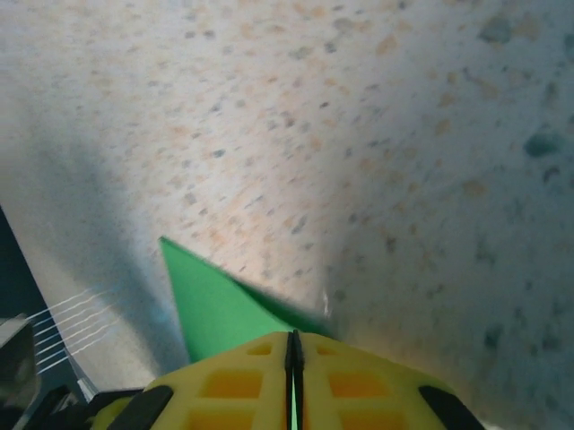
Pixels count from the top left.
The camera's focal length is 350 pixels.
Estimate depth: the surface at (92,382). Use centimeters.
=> 56.9 centimeters.
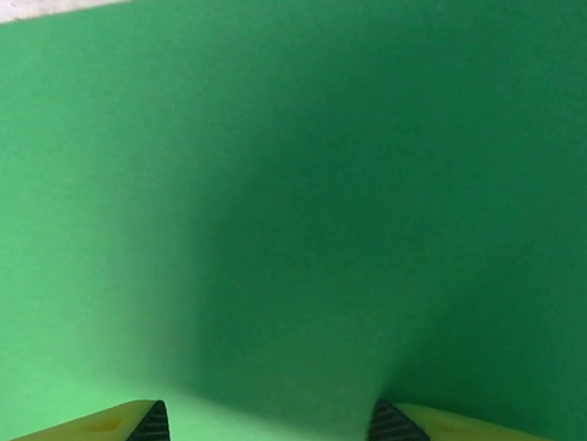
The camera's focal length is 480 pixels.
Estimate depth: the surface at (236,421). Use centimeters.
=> 9.8 centimeters.
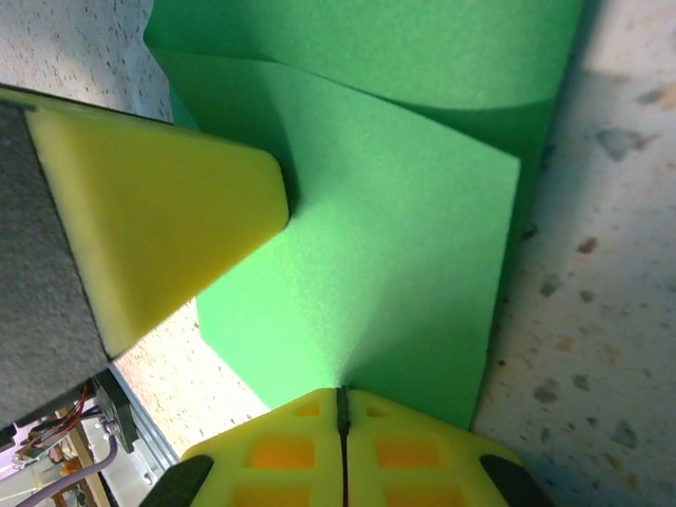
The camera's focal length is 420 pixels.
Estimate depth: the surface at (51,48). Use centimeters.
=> 17.0 centimeters.
